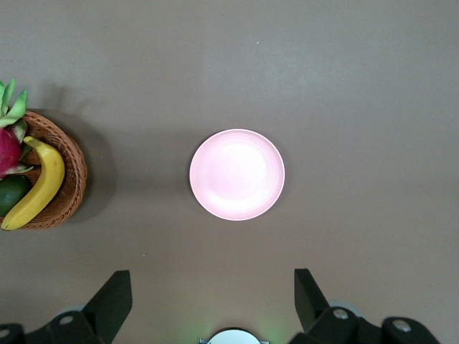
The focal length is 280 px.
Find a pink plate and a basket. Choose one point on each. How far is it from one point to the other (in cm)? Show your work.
Pink plate: at (237, 170), depth ≈ 58.0 cm
Basket: at (59, 209), depth ≈ 57.1 cm
Offset across the image ≈ 37.7 cm
Depth offset = 58.0 − 57.1 = 0.9 cm
Distance = √(offset across the image² + depth offset²) = √(37.7² + 0.9²) = 37.7 cm
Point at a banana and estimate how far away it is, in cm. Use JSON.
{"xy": [40, 195], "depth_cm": 54.2}
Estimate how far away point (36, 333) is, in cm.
10.3
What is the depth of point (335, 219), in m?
0.615
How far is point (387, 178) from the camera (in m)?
0.592
